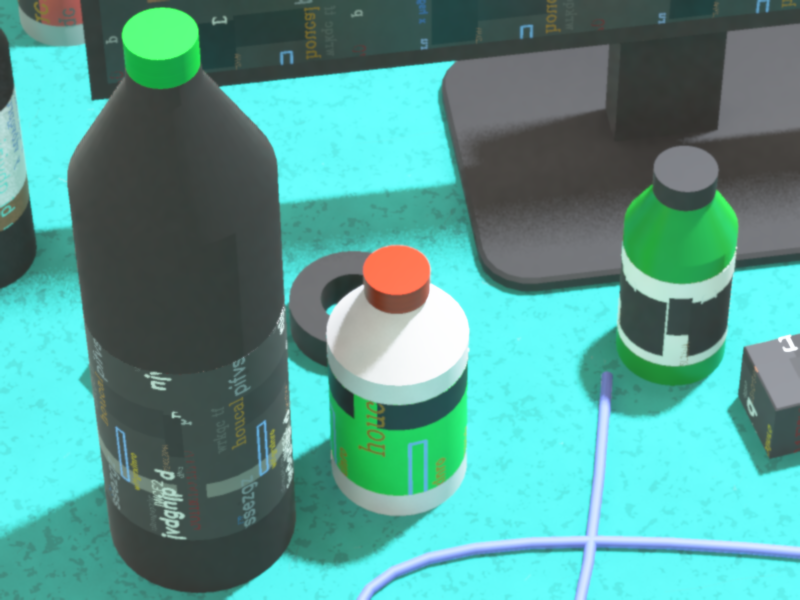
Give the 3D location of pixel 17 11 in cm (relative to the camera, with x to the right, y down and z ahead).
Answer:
(-21.0, -15.8, 168.9)

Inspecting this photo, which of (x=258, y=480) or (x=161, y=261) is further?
(x=258, y=480)

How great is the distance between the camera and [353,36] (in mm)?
1507

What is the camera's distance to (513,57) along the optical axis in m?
1.647

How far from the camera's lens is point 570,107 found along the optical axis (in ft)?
5.318

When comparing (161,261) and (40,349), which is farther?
(40,349)

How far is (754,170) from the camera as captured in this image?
5.212 feet

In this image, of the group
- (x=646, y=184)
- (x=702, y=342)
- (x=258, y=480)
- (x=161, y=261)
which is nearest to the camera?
(x=161, y=261)

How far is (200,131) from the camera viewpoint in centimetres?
123.7

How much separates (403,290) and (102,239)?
6.43 inches

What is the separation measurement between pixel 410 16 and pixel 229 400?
265mm

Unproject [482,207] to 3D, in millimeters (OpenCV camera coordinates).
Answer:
(42, -47, 1572)

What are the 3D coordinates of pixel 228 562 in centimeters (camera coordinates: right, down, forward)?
(-7.9, 12.0, 140.8)

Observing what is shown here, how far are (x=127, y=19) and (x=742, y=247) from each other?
33.1cm

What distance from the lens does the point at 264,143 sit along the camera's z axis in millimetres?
1277

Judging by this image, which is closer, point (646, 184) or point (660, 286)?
point (660, 286)

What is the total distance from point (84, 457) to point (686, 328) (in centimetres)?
29.5

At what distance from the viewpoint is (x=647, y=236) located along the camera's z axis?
144.3 cm

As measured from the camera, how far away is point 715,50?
1.566 m

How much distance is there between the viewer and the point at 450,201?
1589 millimetres

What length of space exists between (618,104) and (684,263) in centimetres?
16.8

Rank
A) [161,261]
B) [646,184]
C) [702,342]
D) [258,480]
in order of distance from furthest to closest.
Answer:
[646,184] > [702,342] > [258,480] > [161,261]

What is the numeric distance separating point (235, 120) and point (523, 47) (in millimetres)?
308
